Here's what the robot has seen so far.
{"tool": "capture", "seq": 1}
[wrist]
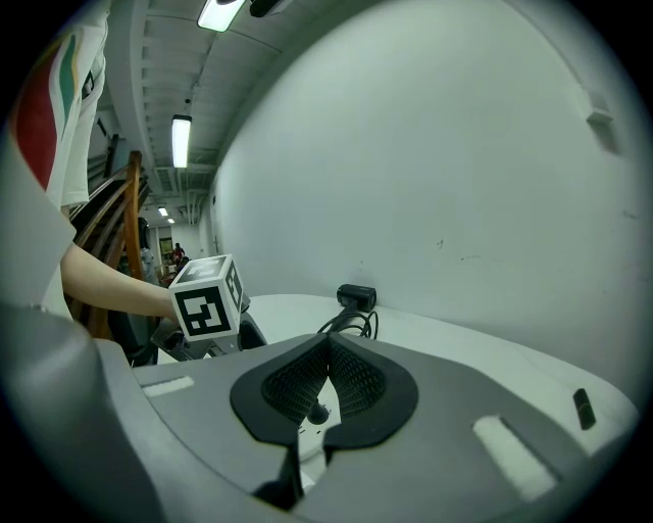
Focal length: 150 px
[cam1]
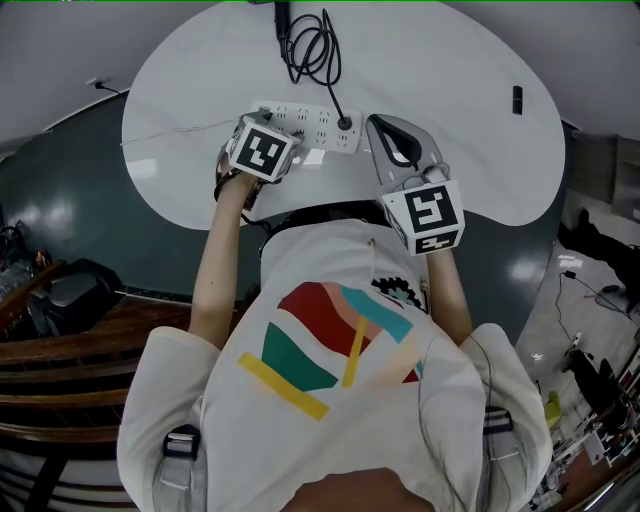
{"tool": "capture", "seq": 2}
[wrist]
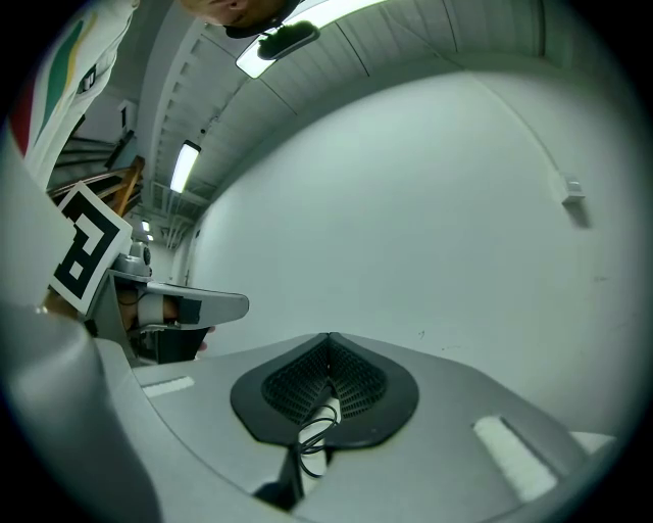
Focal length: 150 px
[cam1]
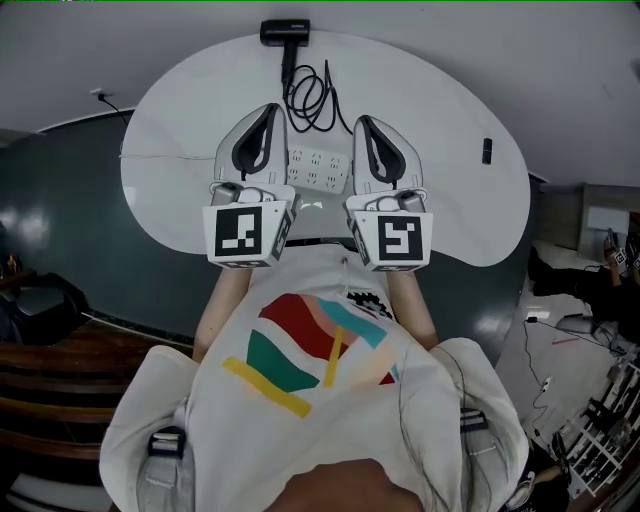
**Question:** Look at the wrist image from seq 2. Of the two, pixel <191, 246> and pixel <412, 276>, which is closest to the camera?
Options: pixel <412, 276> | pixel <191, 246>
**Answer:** pixel <412, 276>

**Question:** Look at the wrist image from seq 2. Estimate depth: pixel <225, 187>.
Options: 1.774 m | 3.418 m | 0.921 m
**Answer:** 1.774 m

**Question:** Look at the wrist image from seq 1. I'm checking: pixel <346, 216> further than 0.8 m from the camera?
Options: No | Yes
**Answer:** No

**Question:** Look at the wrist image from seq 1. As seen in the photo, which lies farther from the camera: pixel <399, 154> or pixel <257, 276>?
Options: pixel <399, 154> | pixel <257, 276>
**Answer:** pixel <257, 276>

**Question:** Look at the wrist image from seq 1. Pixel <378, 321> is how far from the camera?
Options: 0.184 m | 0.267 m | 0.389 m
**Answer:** 0.389 m

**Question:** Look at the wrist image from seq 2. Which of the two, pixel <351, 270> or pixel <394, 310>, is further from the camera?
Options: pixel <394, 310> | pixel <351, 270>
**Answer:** pixel <351, 270>

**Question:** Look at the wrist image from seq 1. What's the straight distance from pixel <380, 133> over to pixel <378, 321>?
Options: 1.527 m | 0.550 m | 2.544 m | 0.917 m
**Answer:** 0.550 m

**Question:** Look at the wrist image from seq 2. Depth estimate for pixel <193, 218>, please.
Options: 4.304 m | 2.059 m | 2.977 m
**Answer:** 2.977 m

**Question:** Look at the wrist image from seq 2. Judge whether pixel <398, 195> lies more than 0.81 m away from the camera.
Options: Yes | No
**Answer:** No

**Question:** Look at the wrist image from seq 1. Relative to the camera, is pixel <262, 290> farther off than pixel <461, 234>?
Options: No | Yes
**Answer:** Yes

